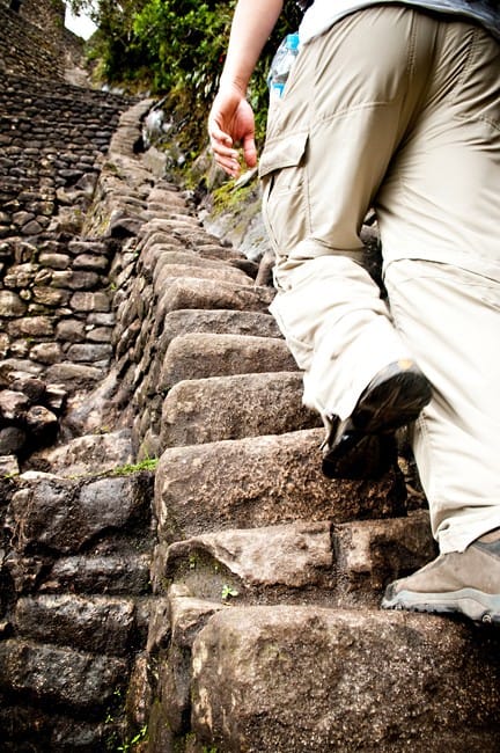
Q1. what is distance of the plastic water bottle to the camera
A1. 1.51 m or so.

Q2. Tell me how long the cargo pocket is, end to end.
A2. About 0.24 m.

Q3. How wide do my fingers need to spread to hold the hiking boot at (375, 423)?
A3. Roughly 0.09 m.

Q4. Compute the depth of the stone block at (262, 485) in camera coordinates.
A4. I'd say 1.43 m.

